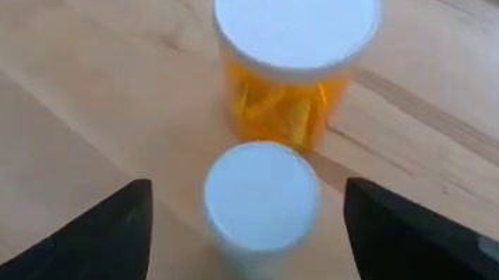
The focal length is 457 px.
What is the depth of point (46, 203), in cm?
16.6
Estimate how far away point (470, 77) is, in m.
0.181
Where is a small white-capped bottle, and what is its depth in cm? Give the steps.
Location: (261, 210)
Opposite edges: (208, 170), (304, 241)
Size in the image = √((304 - 208)² + (241 - 170)²) = 119 px
Real size ≈ 2.9 cm
Depth = focal length · real size / size in the image = 457 · 2.9 / 119 = 11.1 cm
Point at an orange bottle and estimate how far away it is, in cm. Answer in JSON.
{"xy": [295, 42], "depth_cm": 11.7}
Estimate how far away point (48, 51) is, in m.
0.198
